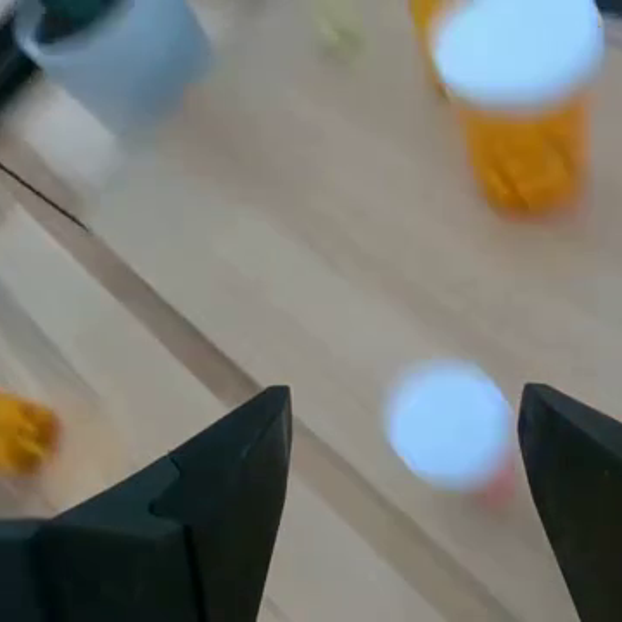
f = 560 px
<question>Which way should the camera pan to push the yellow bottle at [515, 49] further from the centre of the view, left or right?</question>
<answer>left</answer>
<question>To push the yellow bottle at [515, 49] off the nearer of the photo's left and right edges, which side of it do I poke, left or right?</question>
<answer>left</answer>
